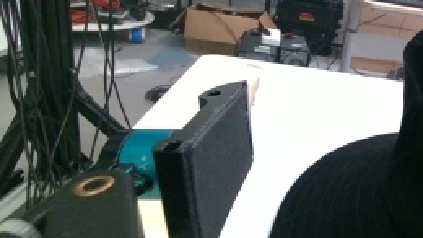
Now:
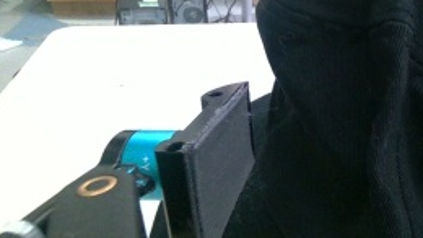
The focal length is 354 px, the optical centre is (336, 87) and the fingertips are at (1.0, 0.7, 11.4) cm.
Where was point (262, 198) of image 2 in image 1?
[389, 212]
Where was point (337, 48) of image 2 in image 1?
out of view
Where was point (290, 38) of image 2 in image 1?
out of view
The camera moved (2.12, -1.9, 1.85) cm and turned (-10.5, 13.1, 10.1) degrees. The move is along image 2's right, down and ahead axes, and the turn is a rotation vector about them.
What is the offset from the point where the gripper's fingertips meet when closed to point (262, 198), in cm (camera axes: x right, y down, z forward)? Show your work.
In image 1: (389, 212)
Lens distortion: small
Without the rotation = (389, 212) rotated by (10.5, -13.1, -10.1) degrees = (322, 138)
Parallax in x = 322 - 262 = 60 px
Pixels from centre = 322 - 336 = -14 px
Depth = (focal length * move right - pixels from centre * move ahead) / parallax = (354 * 2.12 - (-14) * 1.85) / 60 = (750.48 - (-25.9)) / 60 = 776.38 / 60 = 12.9 cm
Right of the camera = (x - centre x) * depth / focal length = (262 - 336) * 12.9 / 354 = -2.7 cm
Down from the camera = (y - centre y) * depth / focal length = (198 - 87) * 12.9 / 354 = 4.0 cm
From the fingertips = (right, down, depth) - fingertips = (-2.7, 4.0, 12.9) - (1.0, 0.7, 11.4) = (-3.7, 3.3, 1.5) cm
Between the fingers? no
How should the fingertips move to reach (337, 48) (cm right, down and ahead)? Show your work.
In image 1: out of view, so can't triangulate
Depth ≈ 12.6 cm
Right of the camera = (x - centre x) * depth / focal length = (337 - 336) * 12.6 / 354 = 0.0 cm
Down from the camera = (y - centre y) * depth / focal length = (48 - 87) * 12.6 / 354 = -1.4 cm
From the fingertips = (right, down, depth) - fingertips = (0.0, -1.4, 12.6) - (1.0, 0.7, 11.4) = (-1.0, -2.1, 1.2) cm
Between the fingers? no
